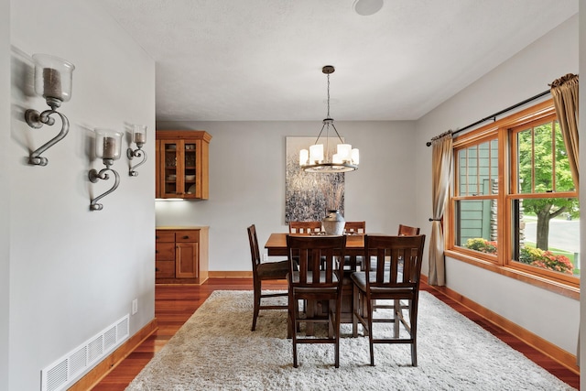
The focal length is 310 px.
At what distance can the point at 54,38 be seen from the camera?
5.82 feet

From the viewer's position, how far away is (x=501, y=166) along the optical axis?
320 centimetres

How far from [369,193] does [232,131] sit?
2.58m

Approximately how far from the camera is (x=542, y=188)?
2748mm

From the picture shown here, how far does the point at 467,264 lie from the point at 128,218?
365cm

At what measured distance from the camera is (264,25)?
2.46 m

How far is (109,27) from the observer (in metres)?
2.32

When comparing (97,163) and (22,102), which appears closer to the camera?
(22,102)

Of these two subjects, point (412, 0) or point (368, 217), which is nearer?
point (412, 0)

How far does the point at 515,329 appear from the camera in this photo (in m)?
2.86

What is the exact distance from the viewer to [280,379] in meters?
2.14

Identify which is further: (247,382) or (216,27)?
(216,27)

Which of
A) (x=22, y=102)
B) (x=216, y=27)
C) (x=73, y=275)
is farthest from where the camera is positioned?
(x=216, y=27)

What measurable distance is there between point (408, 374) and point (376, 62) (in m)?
2.74

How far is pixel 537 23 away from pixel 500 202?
5.37 feet

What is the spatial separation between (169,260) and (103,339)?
259 cm

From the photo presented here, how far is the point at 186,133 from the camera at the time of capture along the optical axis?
4906 mm

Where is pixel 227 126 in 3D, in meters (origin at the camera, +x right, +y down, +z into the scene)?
(-1.12, -1.17, 5.34)

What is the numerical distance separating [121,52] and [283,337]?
2741 millimetres

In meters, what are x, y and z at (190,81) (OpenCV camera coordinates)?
(-1.18, -1.32, 3.60)

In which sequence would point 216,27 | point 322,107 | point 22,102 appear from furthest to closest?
point 322,107 > point 216,27 > point 22,102

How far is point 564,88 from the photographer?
2.27 metres

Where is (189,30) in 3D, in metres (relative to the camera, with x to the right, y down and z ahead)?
(-0.83, -1.34, 2.53)
